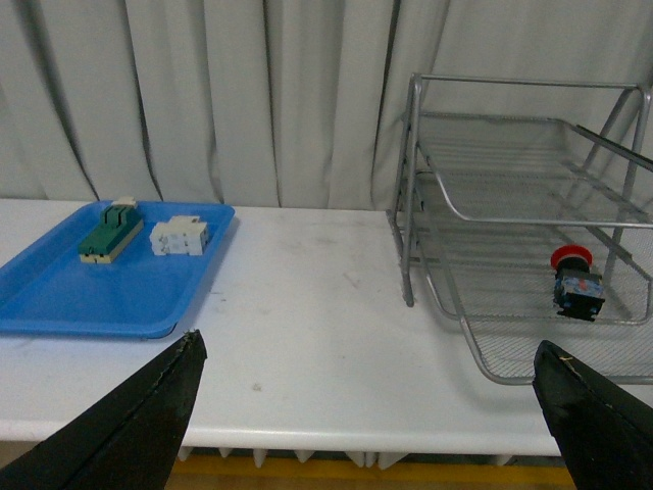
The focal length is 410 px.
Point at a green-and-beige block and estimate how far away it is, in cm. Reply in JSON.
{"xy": [110, 233], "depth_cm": 64.0}
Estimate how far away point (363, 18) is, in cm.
57.6
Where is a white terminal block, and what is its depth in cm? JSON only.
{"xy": [180, 237], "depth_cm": 62.0}
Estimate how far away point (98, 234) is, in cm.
63.7
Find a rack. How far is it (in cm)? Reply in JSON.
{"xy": [490, 216], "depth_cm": 41.1}
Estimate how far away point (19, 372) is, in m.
0.428
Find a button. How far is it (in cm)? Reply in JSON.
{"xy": [576, 281], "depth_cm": 38.4}
